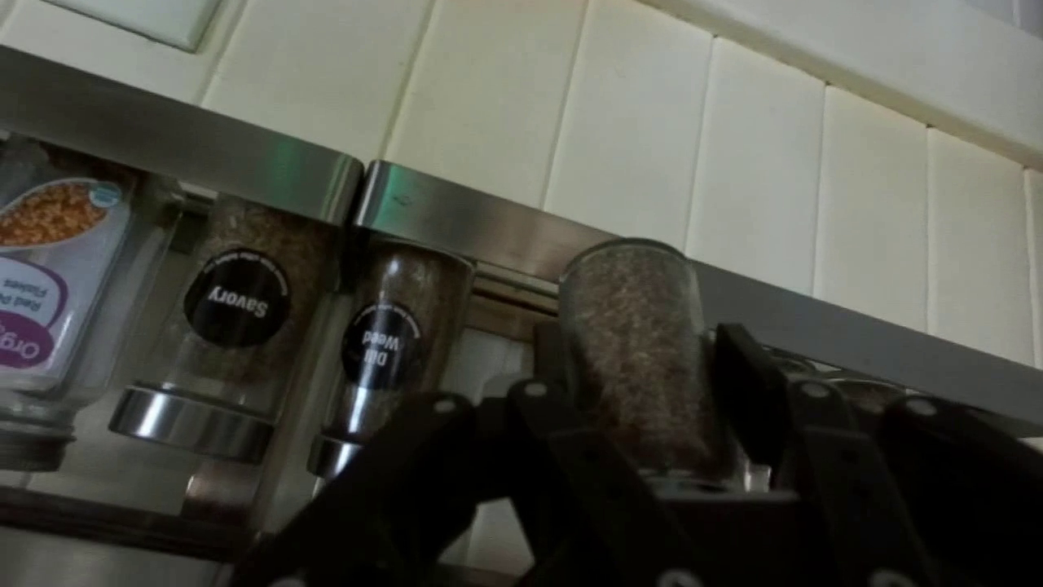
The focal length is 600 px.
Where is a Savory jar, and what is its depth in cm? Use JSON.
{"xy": [244, 319], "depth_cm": 18.1}
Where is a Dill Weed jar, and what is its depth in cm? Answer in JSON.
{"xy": [392, 342], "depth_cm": 21.4}
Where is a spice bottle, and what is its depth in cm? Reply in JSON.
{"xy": [631, 350], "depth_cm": 15.2}
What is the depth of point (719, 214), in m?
0.34
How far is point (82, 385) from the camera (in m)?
0.18
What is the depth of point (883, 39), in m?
0.40
